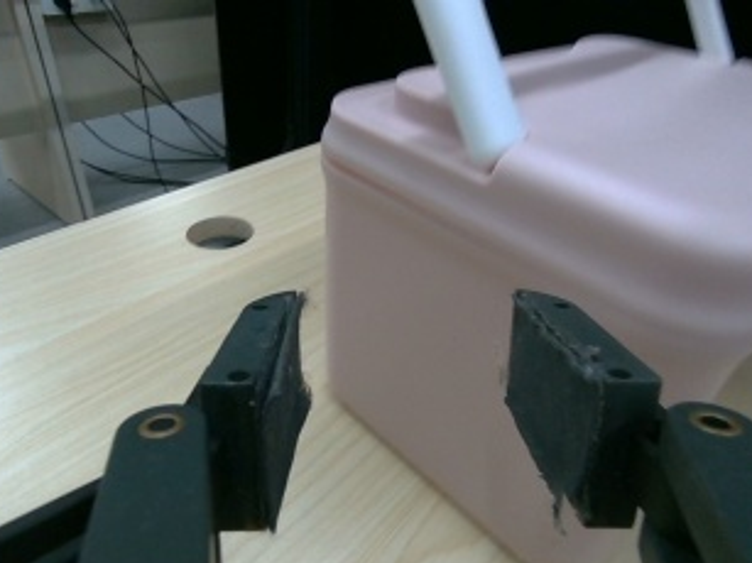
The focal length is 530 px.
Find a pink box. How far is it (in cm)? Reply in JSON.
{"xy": [630, 246], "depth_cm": 12.8}
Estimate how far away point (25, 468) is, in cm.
22.6
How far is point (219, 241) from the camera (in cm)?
41.7
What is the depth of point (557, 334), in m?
0.09
